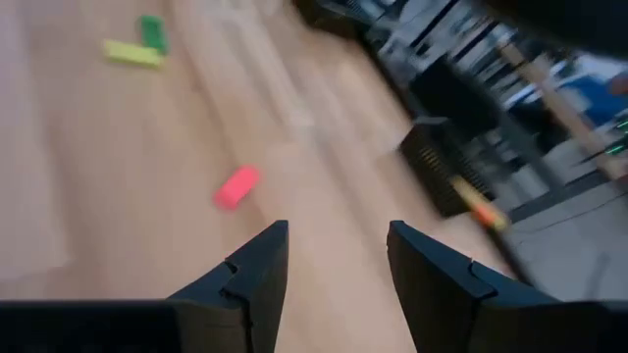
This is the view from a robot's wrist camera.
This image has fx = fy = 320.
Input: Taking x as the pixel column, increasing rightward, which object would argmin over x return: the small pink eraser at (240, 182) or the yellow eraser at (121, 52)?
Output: The yellow eraser.
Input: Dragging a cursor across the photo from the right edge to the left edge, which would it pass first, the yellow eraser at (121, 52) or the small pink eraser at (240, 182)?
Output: The small pink eraser.
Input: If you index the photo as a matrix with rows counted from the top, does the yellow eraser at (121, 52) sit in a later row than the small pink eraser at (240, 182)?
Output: No.
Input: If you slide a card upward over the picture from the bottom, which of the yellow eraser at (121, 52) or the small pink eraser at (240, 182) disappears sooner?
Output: The small pink eraser.
